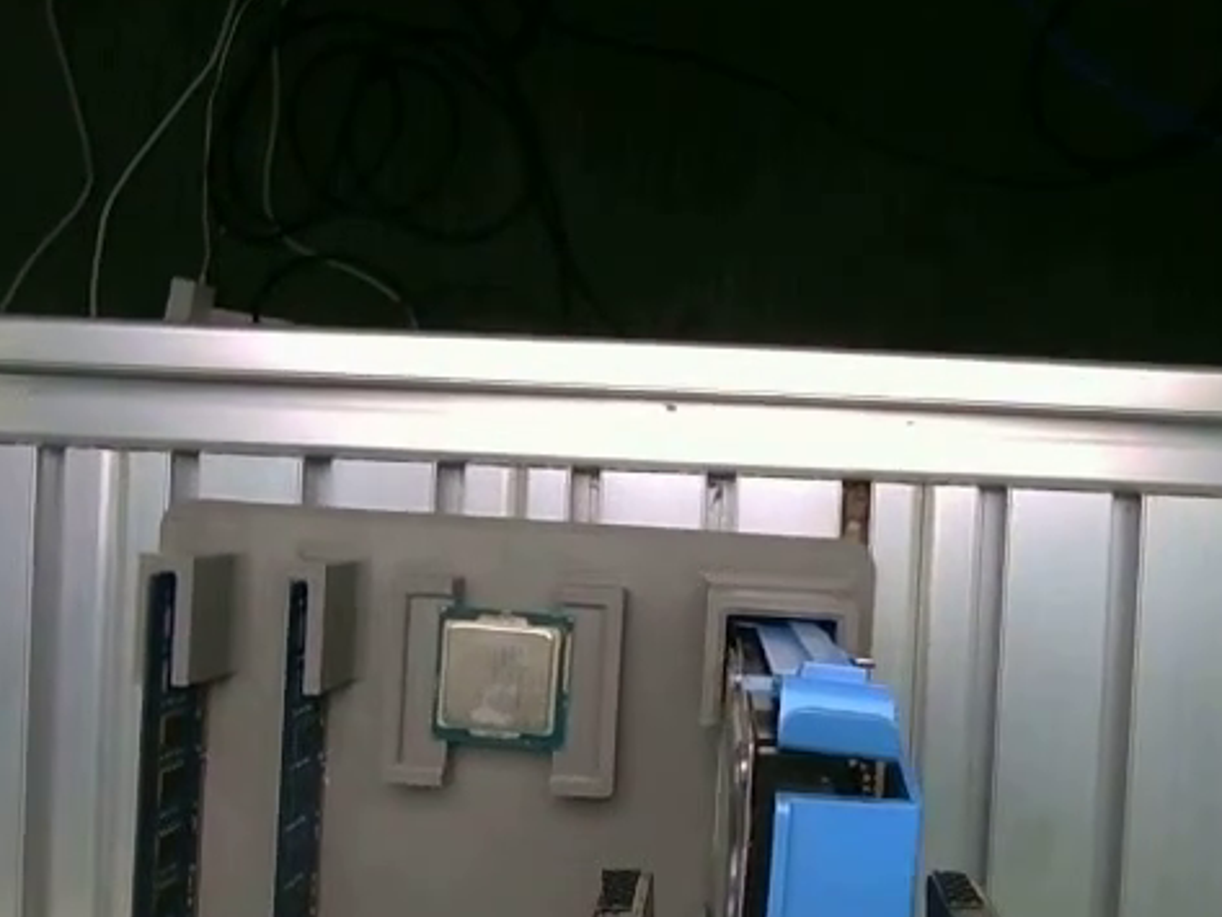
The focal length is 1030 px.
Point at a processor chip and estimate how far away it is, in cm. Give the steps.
Pixel: (499, 659)
Edges: (497, 741), (507, 615)
Size in pixels = √((507 - 497)² + (741 - 615)²) = 126 px
Physical size ≈ 3.5 cm
Distance = focal length · physical size / size in pixels = 1030 · 3.5 / 126 = 28.6 cm
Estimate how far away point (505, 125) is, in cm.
113.9
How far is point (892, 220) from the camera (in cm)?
113.8
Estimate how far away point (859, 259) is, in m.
1.138
